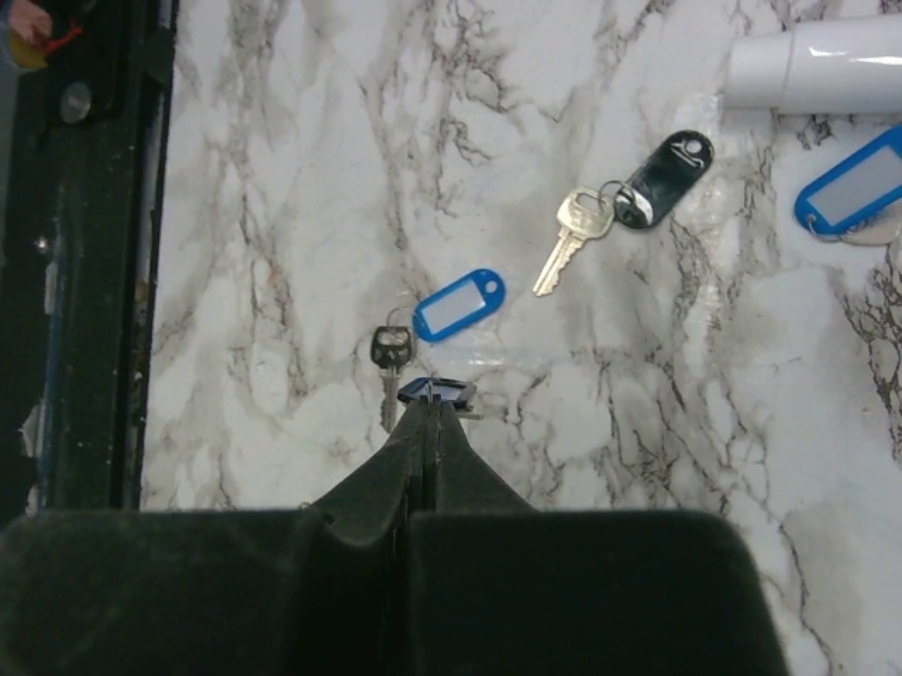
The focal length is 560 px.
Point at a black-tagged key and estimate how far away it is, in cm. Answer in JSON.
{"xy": [681, 161], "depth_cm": 23.1}
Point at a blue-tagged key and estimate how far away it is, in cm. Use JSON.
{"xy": [863, 183], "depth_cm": 19.4}
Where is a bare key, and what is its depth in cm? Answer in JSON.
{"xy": [584, 224], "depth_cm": 24.6}
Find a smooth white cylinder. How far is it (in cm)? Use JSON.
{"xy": [822, 66], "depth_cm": 19.3}
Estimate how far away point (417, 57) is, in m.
0.287
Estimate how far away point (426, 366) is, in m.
0.269
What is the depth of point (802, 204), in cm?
21.0
